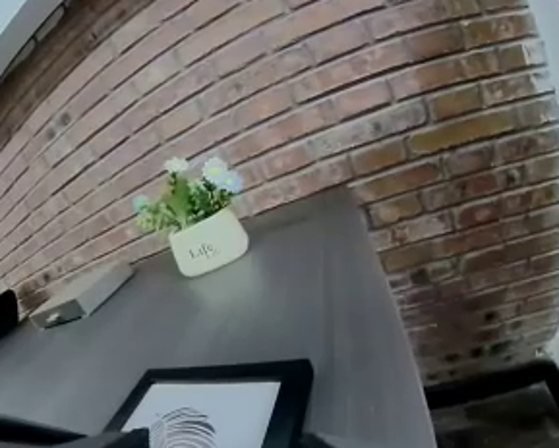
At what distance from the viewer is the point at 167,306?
385mm

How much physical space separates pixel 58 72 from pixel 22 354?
2.272 ft

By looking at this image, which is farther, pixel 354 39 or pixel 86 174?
pixel 86 174

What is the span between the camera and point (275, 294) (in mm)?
306

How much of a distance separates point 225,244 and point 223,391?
27.5 centimetres

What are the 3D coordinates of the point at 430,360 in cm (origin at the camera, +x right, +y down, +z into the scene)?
(44.1, 36.1, 74.8)

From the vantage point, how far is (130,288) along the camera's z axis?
0.540 metres

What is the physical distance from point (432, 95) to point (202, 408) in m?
0.642

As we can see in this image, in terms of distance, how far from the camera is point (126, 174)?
2.197ft

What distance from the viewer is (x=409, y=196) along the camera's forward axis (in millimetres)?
621

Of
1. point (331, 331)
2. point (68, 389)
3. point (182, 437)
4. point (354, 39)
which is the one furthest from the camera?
point (354, 39)

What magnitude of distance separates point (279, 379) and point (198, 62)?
0.615 m

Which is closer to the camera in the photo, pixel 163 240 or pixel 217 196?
pixel 217 196

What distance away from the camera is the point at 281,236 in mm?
477

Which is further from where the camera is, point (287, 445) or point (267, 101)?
point (267, 101)

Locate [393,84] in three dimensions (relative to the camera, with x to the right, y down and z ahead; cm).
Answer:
(22.1, -27.1, 55.7)

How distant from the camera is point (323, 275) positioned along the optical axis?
30.8 centimetres

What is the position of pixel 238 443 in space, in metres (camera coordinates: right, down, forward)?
(-0.019, 0.124, 0.136)

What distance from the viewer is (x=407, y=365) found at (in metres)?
0.163

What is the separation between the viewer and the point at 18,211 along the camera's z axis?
741mm

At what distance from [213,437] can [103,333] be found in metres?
0.330

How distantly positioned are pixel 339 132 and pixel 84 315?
0.629 m

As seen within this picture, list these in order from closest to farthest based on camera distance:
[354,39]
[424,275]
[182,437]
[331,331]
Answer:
[182,437], [331,331], [354,39], [424,275]
